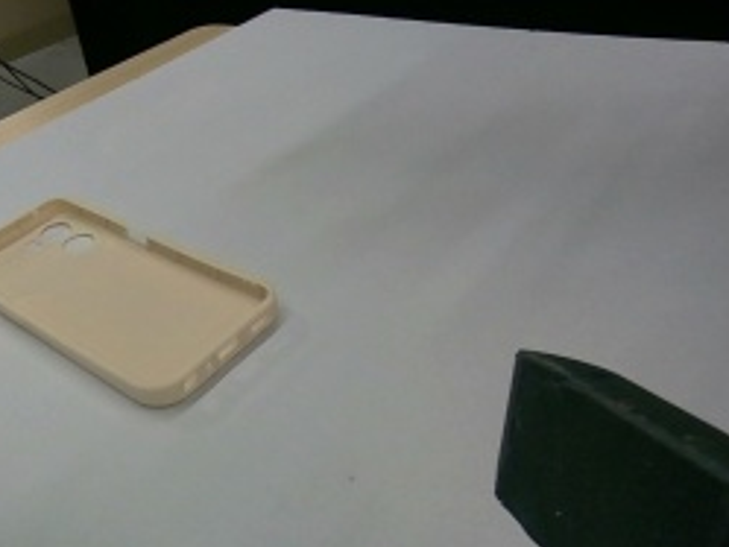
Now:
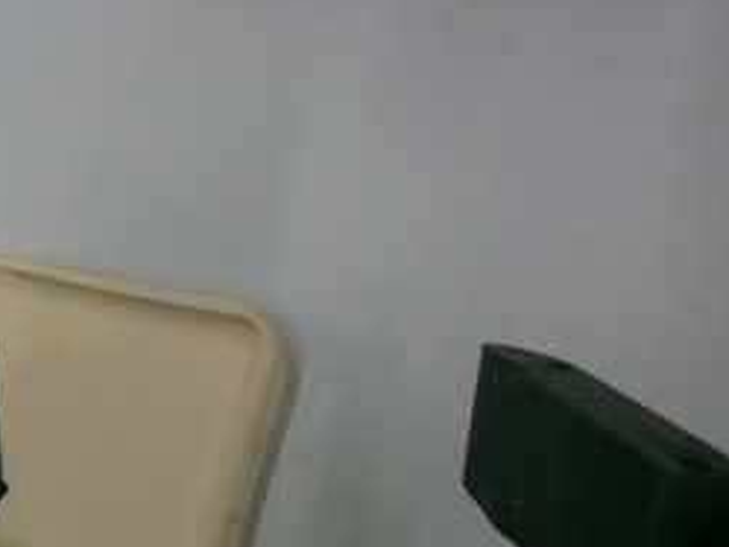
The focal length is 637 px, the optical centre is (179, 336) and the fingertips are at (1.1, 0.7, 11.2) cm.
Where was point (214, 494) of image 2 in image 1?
[199, 346]
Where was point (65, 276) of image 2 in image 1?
[176, 251]
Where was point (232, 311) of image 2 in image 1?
[256, 283]
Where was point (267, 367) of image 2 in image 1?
[262, 308]
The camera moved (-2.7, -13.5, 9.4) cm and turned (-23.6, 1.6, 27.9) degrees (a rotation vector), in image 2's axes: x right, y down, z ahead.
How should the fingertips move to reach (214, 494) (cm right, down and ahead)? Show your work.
Same point in image 1: (199, 346)
Lens distortion: small
Without the rotation = (199, 346) rotated by (23.6, -1.6, -27.9) degrees = (118, 74)
Shift in y = 74 − 494 = -420 px
Pixels from centre = 74 − 336 = -262 px
Depth = (focal length × move down − pixels from centre × move ahead) / shift = (637 × (-13.5) − (-262) × 9.4) / (-420) = (-8599.5 − (-2462.8)) / (-420) = -6136.7 / (-420) = 14.6 cm
Right of the camera = (x − centre x) × depth / focal length = (214 − 179) × 14.6 / 637 = 0.8 cm
Down from the camera = (y − centre y) × depth / focal length = (494 − 336) × 14.6 / 637 = 3.6 cm
Offset = (right, down, depth) − fingertips = (0.8, 3.6, 14.6) − (1.1, 0.7, 11.2) = (-0.3, 2.9, 3.4) cm
If I closed now, would that point be between the fingertips? no
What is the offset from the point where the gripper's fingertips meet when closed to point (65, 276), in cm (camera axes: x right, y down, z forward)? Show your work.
Same point in image 1: (176, 251)
Lens distortion: small
Without the rotation = (176, 251) rotated by (23.6, -1.6, -27.9) degrees = (41, -19)
Shift in y = -19 − 276 = -295 px
Pixels from centre = -19 − 336 = -355 px
Depth = (focal length × move down − pixels from centre × move ahead) / shift = (637 × (-13.5) − (-355) × 9.4) / (-295) = (-8599.5 − (-3337)) / (-295) = -5262.5 / (-295) = 17.8 cm
Right of the camera = (x − centre x) × depth / focal length = (65 − 179) × 17.8 / 637 = -3.2 cm
Down from the camera = (y − centre y) × depth / focal length = (276 − 336) × 17.8 / 637 = -1.7 cm
Offset = (right, down, depth) − fingertips = (-3.2, -1.7, 17.8) − (1.1, 0.7, 11.2) = (-4.3, -2.4, 6.6) cm
If I closed now, would that point be between the fingertips? no
